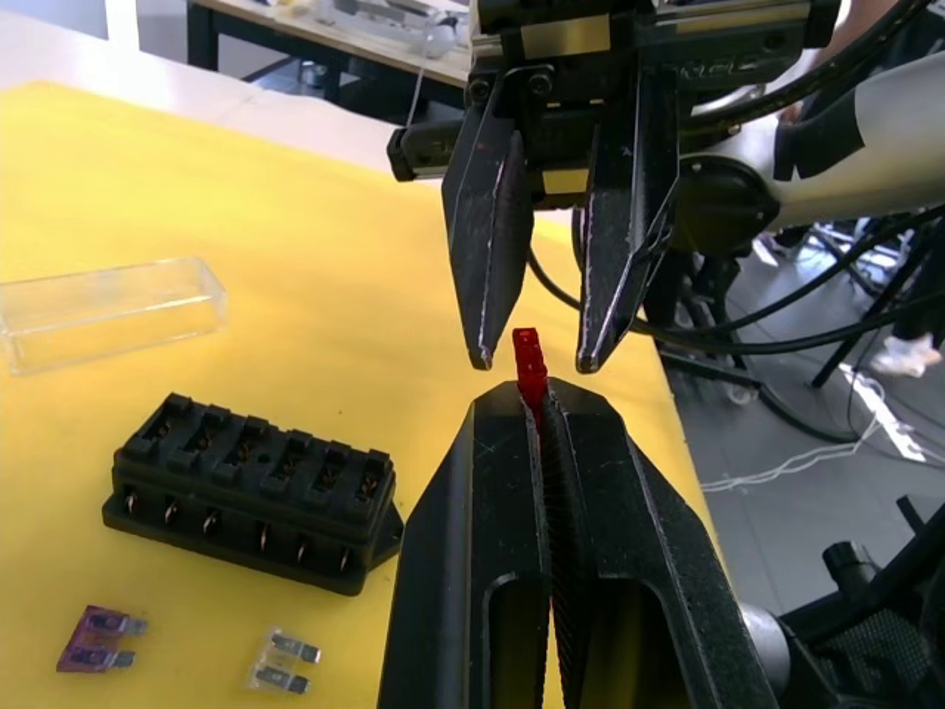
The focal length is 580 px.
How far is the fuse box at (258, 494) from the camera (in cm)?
20.4
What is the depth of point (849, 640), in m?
0.573
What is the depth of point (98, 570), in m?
0.194
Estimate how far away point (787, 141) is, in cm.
29.3
